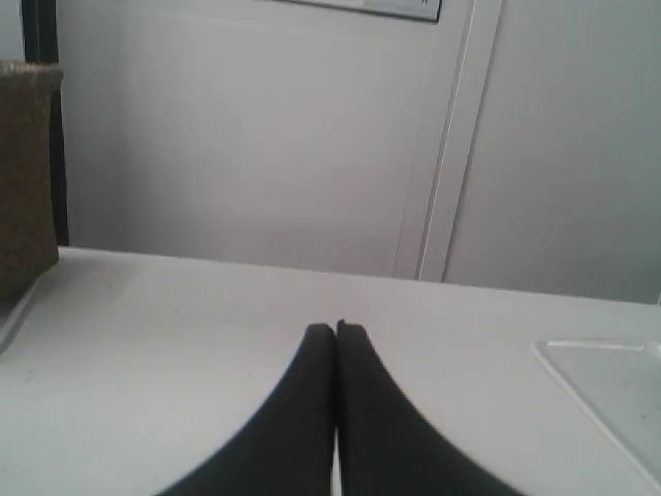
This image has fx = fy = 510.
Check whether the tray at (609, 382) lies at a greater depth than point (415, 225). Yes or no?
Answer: No
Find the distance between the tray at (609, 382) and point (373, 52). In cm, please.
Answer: Close to 72.5 centimetres.
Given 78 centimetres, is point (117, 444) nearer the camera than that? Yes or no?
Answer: Yes
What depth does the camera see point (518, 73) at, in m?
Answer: 1.029 metres.
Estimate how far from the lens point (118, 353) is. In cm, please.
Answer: Depth: 51.4 centimetres.
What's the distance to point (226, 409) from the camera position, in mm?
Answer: Point (226, 409) sits about 455 millimetres away.
